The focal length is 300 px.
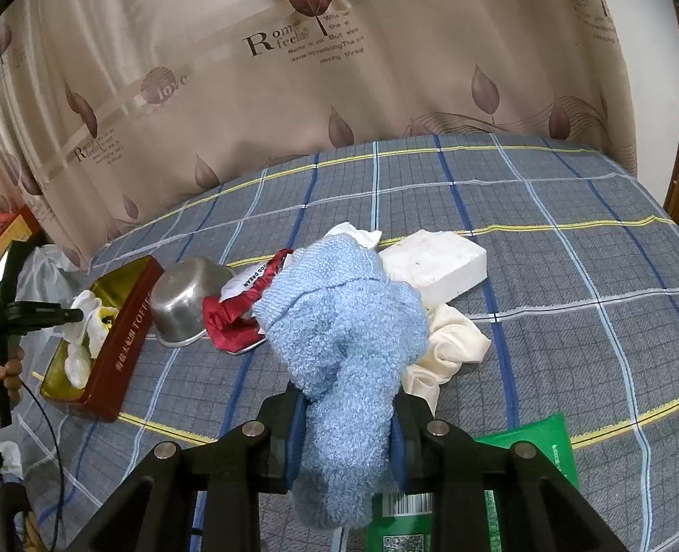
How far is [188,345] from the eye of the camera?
28.1 centimetres

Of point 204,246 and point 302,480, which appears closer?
point 302,480

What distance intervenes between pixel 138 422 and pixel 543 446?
0.33 meters

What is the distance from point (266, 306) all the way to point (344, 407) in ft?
0.15

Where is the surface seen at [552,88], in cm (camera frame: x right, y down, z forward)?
(37.2, -34.4, 34.2)

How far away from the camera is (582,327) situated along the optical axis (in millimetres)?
171

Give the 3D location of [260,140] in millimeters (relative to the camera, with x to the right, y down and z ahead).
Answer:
(-146, -253, 497)

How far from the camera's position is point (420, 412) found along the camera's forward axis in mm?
85

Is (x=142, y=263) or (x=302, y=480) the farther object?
(x=142, y=263)

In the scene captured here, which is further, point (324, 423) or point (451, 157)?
point (451, 157)

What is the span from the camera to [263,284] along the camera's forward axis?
272mm

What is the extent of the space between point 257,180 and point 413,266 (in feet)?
1.31

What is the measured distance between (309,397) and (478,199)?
0.32 metres

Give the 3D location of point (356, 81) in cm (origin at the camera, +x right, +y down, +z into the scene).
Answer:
(2.5, -31.3, 40.1)

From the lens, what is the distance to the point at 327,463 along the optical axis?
8.3 cm

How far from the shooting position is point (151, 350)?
0.29m

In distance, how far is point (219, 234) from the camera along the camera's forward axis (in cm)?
43.6

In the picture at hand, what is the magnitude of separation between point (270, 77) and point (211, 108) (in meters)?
0.13

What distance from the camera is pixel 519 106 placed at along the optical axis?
0.39m

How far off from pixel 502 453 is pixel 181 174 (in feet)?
2.21

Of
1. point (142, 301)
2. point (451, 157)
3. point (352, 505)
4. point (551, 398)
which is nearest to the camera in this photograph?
point (352, 505)

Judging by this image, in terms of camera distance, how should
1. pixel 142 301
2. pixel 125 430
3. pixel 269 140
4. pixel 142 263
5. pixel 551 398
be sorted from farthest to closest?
pixel 269 140, pixel 142 263, pixel 142 301, pixel 125 430, pixel 551 398

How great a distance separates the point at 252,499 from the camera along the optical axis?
52 mm
